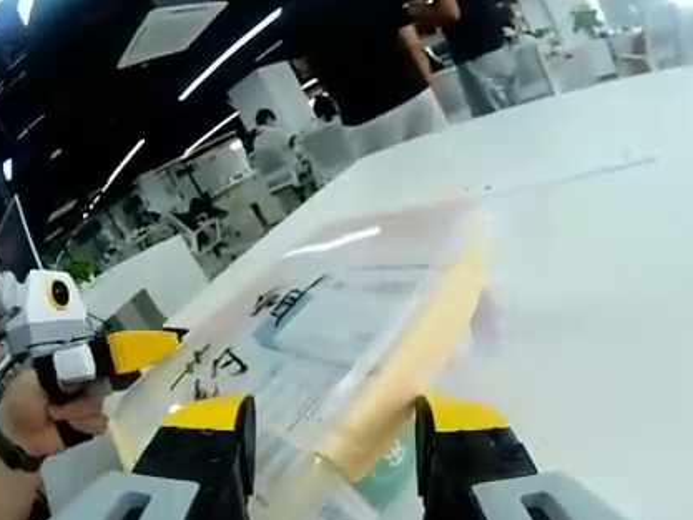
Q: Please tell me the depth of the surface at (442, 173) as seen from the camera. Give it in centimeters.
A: 60.5 cm from the camera.
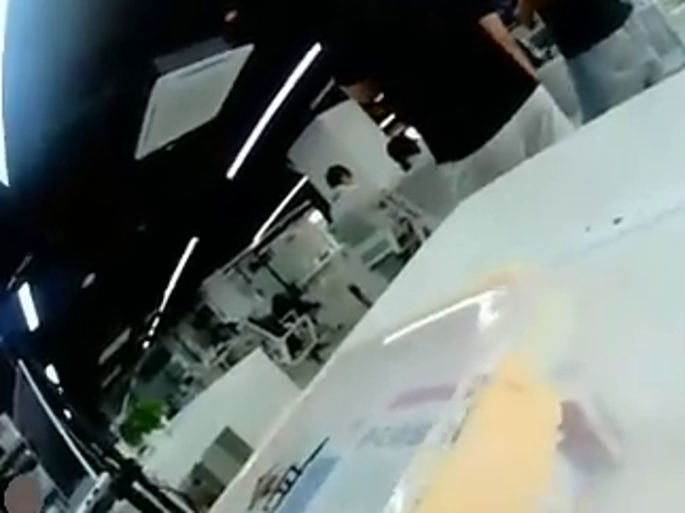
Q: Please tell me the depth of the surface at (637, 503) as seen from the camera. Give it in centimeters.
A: 12.6 cm from the camera.
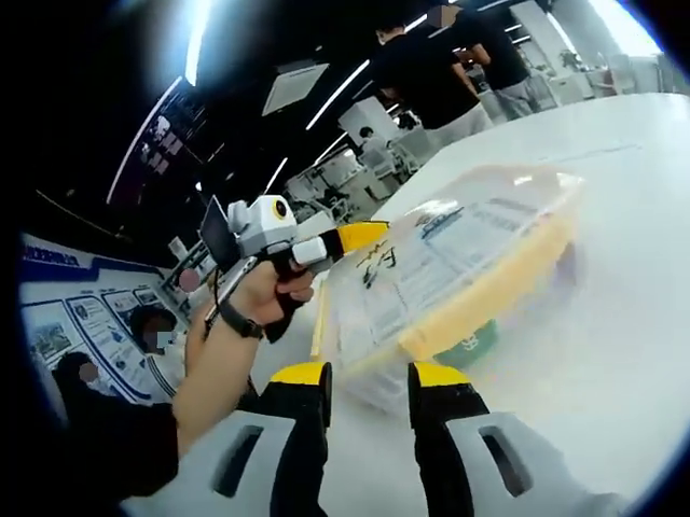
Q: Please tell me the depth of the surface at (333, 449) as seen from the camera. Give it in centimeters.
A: 16.1 cm from the camera.
